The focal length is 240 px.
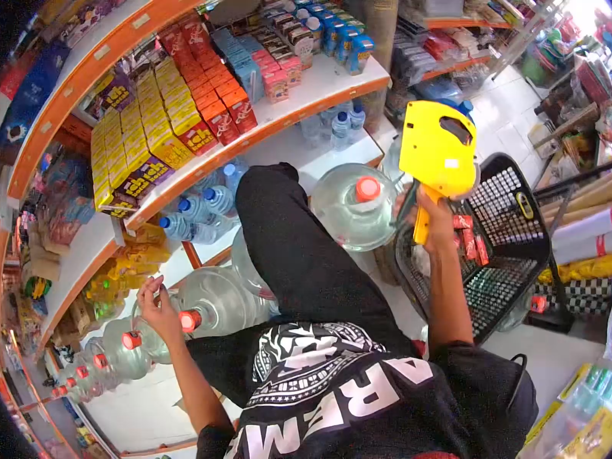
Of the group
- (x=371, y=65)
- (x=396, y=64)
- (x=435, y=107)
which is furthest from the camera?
(x=396, y=64)

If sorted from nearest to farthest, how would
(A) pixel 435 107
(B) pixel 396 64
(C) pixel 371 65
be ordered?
1. (A) pixel 435 107
2. (C) pixel 371 65
3. (B) pixel 396 64

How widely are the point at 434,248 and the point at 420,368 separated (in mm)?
211

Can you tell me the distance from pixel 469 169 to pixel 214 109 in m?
0.486

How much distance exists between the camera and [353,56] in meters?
0.474

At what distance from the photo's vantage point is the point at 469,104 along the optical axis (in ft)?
2.183

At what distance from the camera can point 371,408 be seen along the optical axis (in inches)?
6.42

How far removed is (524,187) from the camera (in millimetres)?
508

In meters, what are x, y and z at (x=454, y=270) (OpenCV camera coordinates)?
(0.237, 0.066, 0.317)

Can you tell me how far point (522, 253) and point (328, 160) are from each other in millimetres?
882

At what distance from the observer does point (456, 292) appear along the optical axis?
12.28 inches

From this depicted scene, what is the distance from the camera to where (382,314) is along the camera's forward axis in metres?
0.460

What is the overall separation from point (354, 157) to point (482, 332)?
0.807m

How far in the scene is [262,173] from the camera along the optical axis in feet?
1.587

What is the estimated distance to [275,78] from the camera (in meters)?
0.469

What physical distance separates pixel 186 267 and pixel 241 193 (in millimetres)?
623

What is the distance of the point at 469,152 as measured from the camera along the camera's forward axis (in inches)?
11.07

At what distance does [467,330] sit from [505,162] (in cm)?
58.6

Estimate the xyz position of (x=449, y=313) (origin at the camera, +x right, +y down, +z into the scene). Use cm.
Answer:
(23.1, 13.8, 31.0)

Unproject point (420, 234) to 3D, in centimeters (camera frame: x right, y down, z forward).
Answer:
(18.6, 0.7, 35.1)

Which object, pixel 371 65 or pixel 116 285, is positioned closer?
pixel 371 65

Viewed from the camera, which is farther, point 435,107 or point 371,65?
point 371,65

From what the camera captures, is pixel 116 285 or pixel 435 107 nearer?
pixel 435 107
